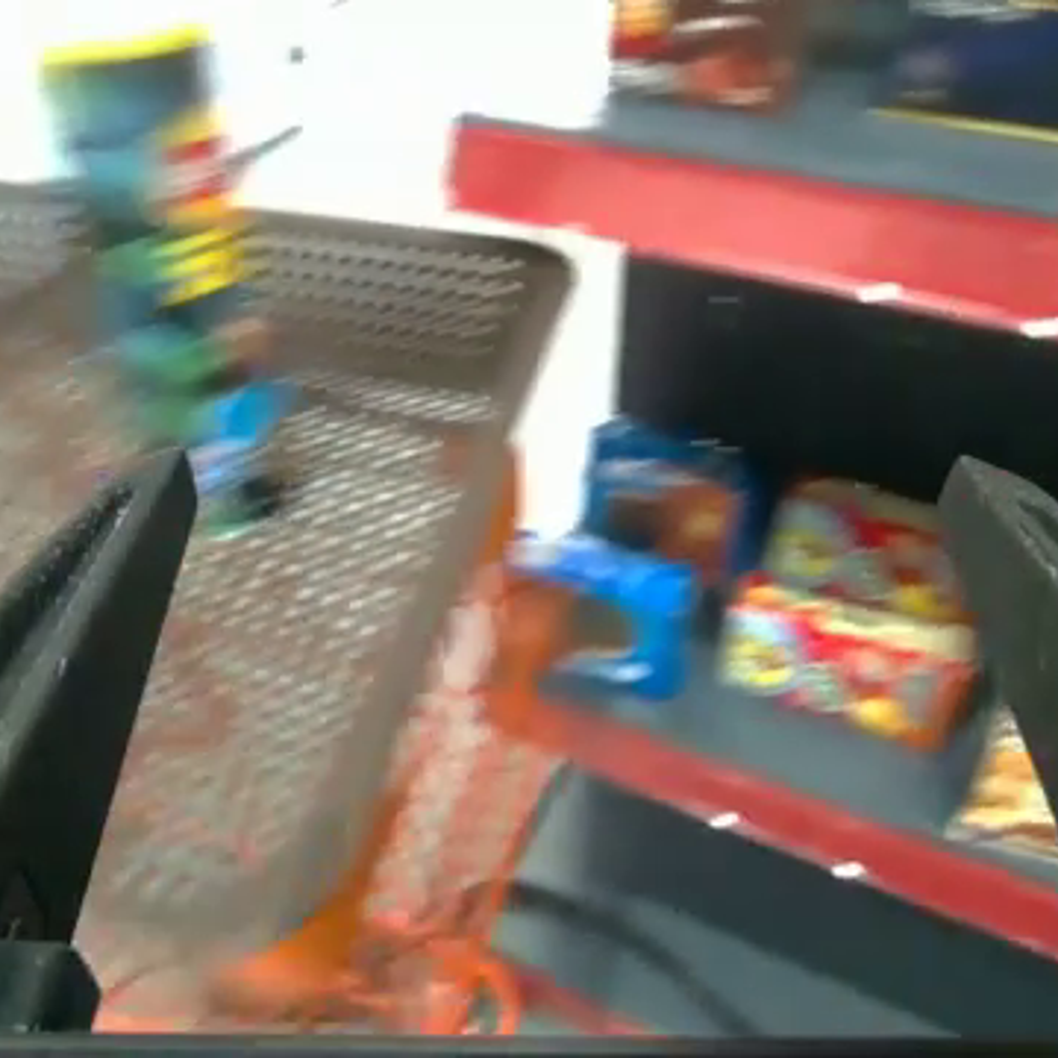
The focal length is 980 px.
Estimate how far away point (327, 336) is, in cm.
49.8
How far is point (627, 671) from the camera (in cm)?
70.9
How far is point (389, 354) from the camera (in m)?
0.495
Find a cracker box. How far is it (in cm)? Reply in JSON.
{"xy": [874, 665], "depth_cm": 64.4}
